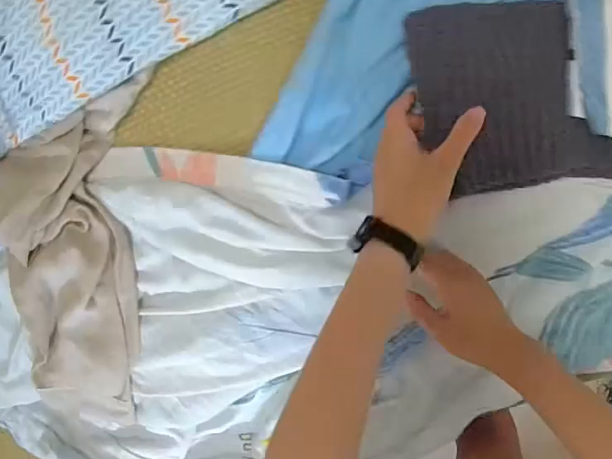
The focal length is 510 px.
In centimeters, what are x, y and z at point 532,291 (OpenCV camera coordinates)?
(23.6, 6.4, 49.4)

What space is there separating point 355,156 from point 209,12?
197 mm

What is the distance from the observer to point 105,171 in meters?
0.49

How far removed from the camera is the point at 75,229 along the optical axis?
1.629 ft

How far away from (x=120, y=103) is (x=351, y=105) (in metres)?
0.23

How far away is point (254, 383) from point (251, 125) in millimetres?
258

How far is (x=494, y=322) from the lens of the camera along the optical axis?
38.8cm

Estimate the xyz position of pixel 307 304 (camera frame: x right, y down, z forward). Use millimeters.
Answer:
(0, 73, 497)

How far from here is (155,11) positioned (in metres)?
0.42

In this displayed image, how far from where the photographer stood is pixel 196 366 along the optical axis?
1.689ft

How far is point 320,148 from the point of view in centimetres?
46.2

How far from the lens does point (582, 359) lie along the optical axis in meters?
0.49

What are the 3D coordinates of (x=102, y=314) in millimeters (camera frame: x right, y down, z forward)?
(-227, 82, 519)

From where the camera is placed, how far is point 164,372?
1.731 ft

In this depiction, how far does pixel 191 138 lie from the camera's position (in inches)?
19.82

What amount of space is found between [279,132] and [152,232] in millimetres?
160
